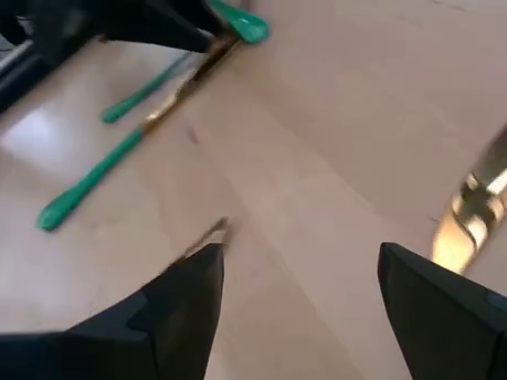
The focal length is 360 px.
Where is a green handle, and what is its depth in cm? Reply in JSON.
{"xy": [59, 209], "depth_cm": 26.1}
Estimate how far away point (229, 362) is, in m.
0.15
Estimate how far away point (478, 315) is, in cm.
6.5
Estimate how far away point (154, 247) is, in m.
0.20
